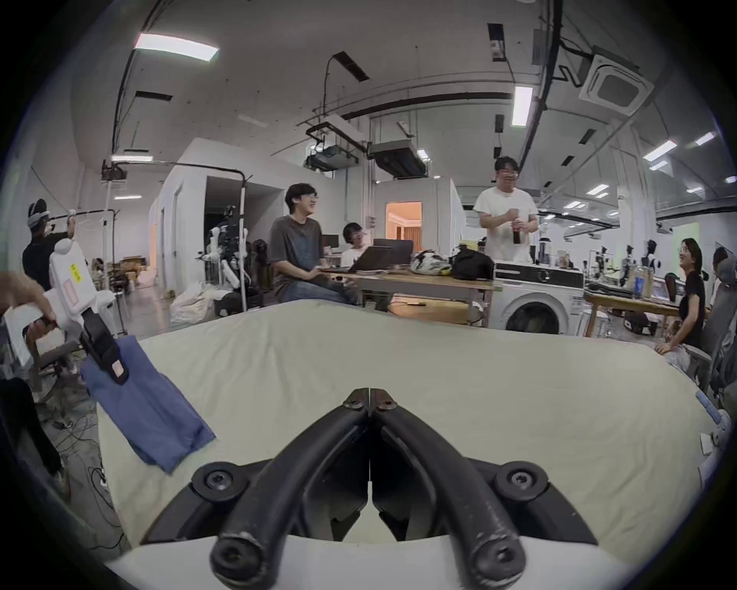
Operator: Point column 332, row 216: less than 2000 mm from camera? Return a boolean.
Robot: false
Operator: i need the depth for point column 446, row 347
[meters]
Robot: 0.668 m
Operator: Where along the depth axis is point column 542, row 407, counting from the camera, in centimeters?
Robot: 31.8 cm
